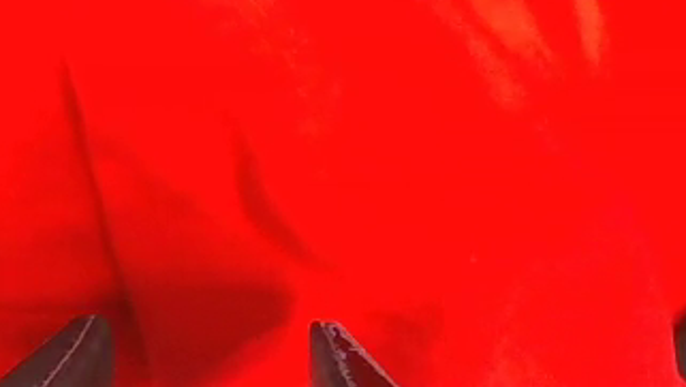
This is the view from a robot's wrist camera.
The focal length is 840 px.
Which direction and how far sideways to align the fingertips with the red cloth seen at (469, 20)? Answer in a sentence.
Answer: For the fingers to line up with the red cloth seen at (469, 20), the hand should shift 1.8 in to the right.
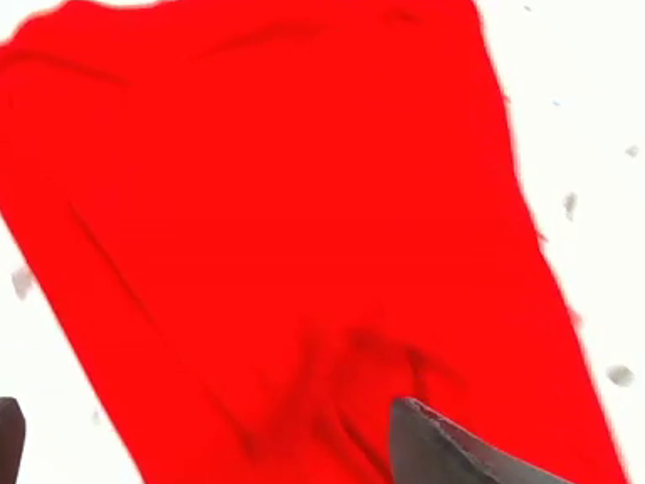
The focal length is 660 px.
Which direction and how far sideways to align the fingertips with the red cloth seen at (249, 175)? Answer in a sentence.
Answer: For the fingers to line up with the red cloth seen at (249, 175), the hand should shift 0.6 in to the right.
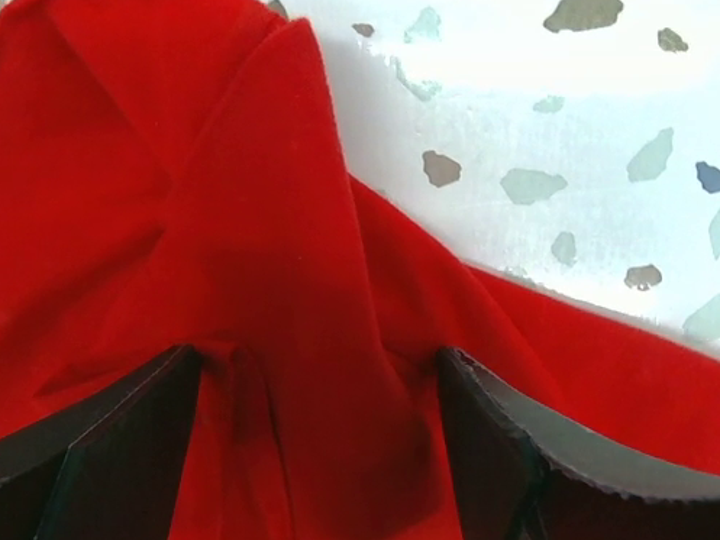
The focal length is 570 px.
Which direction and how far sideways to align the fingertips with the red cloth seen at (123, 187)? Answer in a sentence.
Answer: For the fingers to line up with the red cloth seen at (123, 187), the hand should shift 2.0 in to the left.
